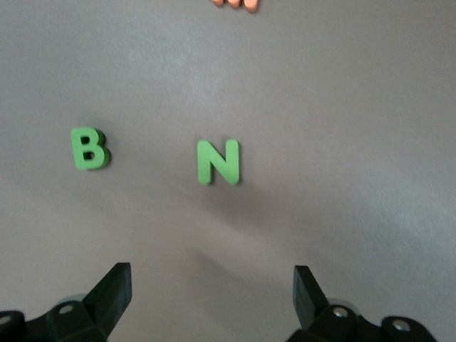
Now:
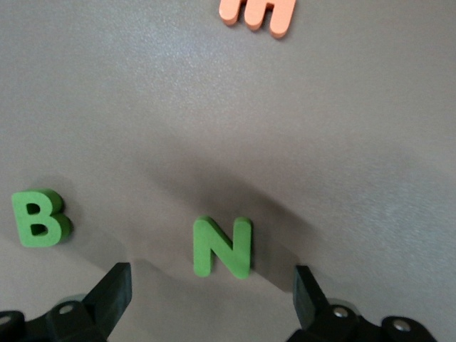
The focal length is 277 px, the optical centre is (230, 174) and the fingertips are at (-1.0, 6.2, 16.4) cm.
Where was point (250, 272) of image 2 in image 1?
[239, 180]
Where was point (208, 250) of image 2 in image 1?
[208, 163]
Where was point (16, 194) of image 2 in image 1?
[74, 129]
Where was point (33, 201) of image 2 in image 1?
[85, 134]
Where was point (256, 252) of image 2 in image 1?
[243, 165]
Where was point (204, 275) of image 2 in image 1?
[206, 181]
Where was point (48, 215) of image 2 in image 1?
[95, 144]
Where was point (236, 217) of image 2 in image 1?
[227, 138]
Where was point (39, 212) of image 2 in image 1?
[89, 142]
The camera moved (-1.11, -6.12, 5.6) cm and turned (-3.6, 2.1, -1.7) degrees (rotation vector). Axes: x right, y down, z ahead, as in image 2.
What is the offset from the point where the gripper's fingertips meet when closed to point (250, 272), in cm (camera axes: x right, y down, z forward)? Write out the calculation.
Same point in image 1: (239, 180)
Lens distortion: small
Corrected for the turn = (239, 180) rotated by (3.6, -2.1, 1.7) degrees = (229, 163)
Parallax in y = 163 - 272 = -109 px
Pixels from centre = 163 - 174 = -11 px
Depth = (focal length * move down - pixels from centre * move ahead) / parallax = (277 * (-6.12) - (-11) * 5.6) / (-109) = (-1695.24 - (-61.6)) / (-109) = -1633.64 / (-109) = 15.0 cm
Right of the camera = (x - centre x) * depth / focal length = (250 - 230) * 15.0 / 277 = 1.1 cm
Down from the camera = (y - centre y) * depth / focal length = (272 - 174) * 15.0 / 277 = 5.3 cm
From the fingertips = (right, down, depth) - fingertips = (1.1, 5.3, 15.0) - (-1.0, 6.2, 16.4) = (2.1, -0.9, -1.4) cm
Would the fingertips close on that exact spot? maybe
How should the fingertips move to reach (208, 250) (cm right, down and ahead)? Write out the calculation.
Same point in image 1: (208, 163)
Lens distortion: small
Corrected for the turn = (208, 163) rotated by (3.6, -2.1, 1.7) degrees = (198, 145)
Parallax in y = 145 - 250 = -105 px
Pixels from centre = 145 - 174 = -29 px
Depth = (focal length * move down - pixels from centre * move ahead) / parallax = (277 * (-6.12) - (-29) * 5.6) / (-105) = (-1695.24 - (-162.4)) / (-105) = -1532.84 / (-105) = 14.6 cm
Right of the camera = (x - centre x) * depth / focal length = (208 - 230) * 14.6 / 277 = -1.2 cm
Down from the camera = (y - centre y) * depth / focal length = (250 - 174) * 14.6 / 277 = 4.0 cm
From the fingertips = (right, down, depth) - fingertips = (-1.2, 4.0, 14.6) - (-1.0, 6.2, 16.4) = (-0.2, -2.2, -1.8) cm
Would the fingertips close on that exact spot? no
